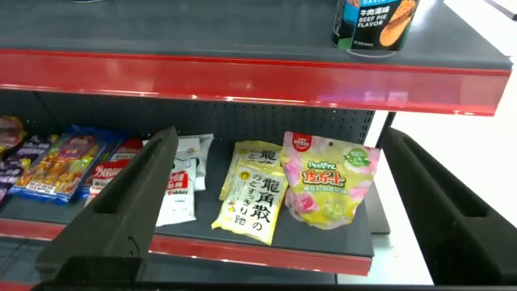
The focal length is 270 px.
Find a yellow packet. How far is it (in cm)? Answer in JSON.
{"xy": [252, 204], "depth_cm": 59.5}
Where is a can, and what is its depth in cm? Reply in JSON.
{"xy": [372, 23], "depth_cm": 21.3}
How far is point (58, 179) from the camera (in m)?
0.65
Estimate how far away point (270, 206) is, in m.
0.59
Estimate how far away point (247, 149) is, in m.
0.72
